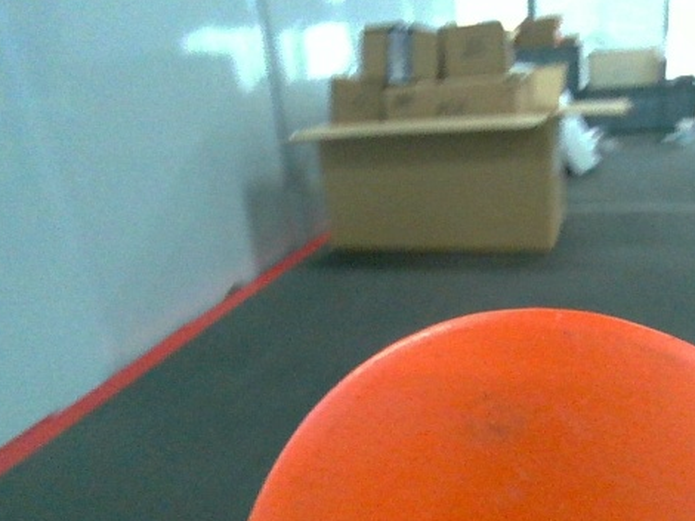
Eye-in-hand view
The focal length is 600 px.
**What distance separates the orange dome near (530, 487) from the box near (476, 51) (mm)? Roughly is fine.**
That's roughly 1117 mm.

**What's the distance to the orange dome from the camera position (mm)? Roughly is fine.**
64 mm from the camera.

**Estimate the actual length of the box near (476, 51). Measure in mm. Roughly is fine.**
I make the box near (476, 51) about 126 mm.

